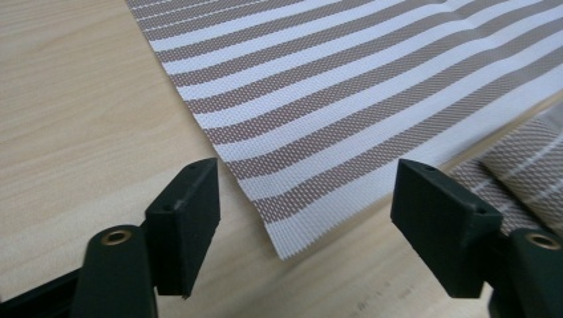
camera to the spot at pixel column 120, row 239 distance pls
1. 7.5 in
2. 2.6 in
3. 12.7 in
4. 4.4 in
2. 2.6 in
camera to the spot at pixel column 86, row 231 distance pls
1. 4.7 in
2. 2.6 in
1. 4.7 in
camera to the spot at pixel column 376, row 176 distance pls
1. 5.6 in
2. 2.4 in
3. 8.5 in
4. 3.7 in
1. 5.6 in
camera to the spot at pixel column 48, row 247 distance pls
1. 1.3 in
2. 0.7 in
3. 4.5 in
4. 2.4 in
3. 4.5 in
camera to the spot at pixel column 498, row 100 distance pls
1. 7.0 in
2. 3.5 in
1. 7.0 in
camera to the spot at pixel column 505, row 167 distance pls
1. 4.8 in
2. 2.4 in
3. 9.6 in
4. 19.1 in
1. 4.8 in
